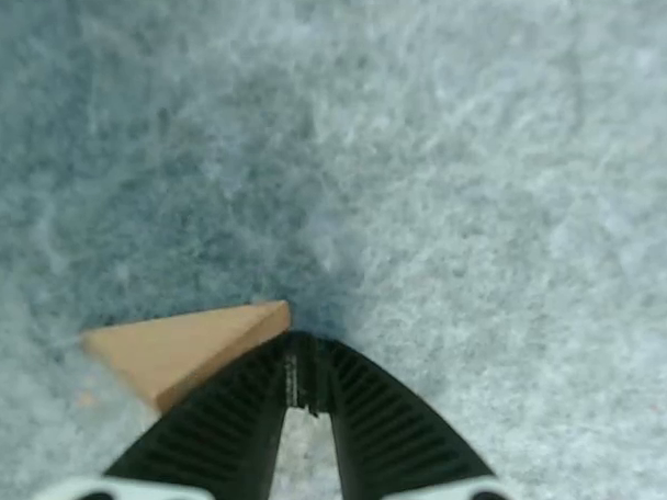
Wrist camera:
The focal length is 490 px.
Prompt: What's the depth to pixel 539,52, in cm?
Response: ~9 centimeters

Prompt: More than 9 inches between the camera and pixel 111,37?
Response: No

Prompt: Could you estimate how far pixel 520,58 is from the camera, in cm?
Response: ~10 centimeters

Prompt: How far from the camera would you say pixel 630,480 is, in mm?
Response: ~127 millimeters

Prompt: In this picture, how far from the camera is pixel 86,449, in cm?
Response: ~13 centimeters

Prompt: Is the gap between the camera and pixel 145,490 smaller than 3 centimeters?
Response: No

